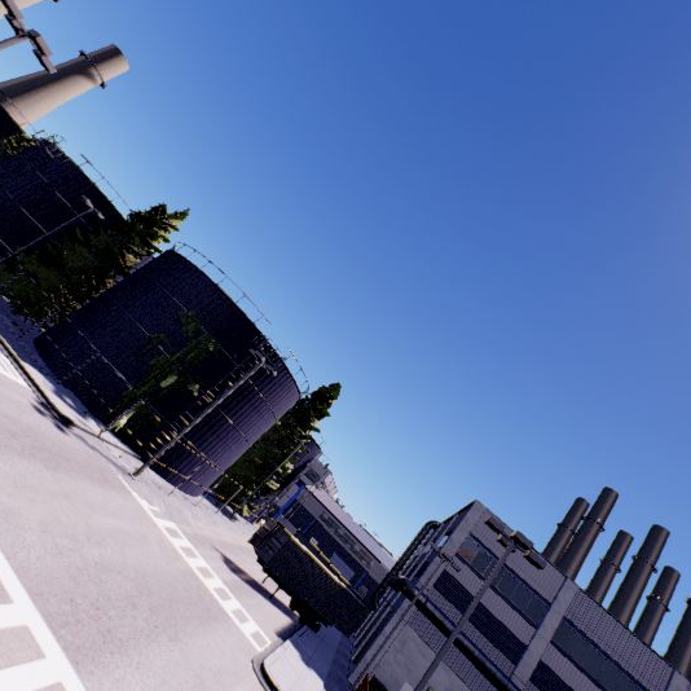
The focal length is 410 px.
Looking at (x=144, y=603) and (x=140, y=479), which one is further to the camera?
(x=140, y=479)

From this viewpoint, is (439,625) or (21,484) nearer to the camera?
(21,484)

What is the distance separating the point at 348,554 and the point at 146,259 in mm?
59887

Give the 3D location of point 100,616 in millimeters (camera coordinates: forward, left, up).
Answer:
(11513, 6490, -7215)

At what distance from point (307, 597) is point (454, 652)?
10.8 metres

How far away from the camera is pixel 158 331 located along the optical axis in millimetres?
31052

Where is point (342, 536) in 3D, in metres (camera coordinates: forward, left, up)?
(75.11, 0.40, -34.32)

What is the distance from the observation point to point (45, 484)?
49.9ft

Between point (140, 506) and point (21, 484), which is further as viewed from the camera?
point (140, 506)

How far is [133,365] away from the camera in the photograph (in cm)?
3009

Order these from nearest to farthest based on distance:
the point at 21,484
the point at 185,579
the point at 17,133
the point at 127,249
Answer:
1. the point at 21,484
2. the point at 185,579
3. the point at 127,249
4. the point at 17,133

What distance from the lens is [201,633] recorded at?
15.7 m

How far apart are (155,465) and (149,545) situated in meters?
13.0

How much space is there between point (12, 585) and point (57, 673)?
2.29 meters

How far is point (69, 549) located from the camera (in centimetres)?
1299

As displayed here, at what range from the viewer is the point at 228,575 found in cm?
2527

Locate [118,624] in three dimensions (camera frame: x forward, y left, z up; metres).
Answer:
(11.90, 6.23, -7.69)

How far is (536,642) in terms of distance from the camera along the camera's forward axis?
28.1 m

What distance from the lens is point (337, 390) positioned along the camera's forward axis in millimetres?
50122

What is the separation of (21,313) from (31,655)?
33.1 metres

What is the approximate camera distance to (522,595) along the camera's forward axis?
29665 mm

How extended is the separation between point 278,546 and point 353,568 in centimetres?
5291

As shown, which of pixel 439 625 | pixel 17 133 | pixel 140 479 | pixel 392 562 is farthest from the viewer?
pixel 392 562
